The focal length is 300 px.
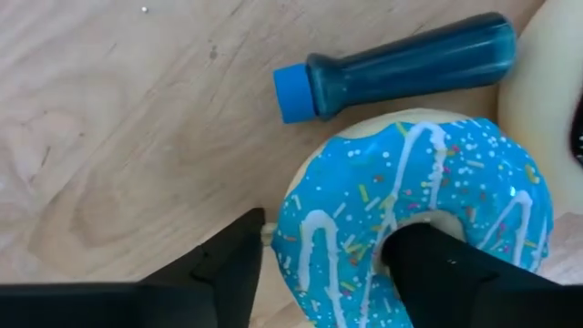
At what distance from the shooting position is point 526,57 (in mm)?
84

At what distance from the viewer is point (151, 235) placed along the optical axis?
11.4 centimetres

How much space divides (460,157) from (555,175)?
0.040 metres

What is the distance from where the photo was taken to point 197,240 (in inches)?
4.57

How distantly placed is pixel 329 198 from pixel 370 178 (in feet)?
0.039

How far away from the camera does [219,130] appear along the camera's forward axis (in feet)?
0.331

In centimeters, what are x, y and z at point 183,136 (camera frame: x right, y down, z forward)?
(-3.8, -1.1, 10.1)

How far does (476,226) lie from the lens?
0.264 feet

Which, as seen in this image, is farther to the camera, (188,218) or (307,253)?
(188,218)

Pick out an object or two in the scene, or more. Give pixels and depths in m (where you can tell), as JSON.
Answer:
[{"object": "ring", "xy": [319, 228]}, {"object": "blue bottle", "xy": [401, 68], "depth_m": 0.083}, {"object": "blue-frosted donut", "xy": [410, 182], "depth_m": 0.076}]

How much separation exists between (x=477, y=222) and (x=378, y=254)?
0.092 ft

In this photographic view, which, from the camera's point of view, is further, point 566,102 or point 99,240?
point 99,240

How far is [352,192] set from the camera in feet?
0.255

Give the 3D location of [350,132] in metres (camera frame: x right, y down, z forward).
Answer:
(0.016, -0.010, 0.083)

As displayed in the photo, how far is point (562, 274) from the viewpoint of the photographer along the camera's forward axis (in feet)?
0.434

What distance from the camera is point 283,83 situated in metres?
0.085

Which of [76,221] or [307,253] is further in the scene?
[76,221]

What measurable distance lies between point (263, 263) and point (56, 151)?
86 millimetres
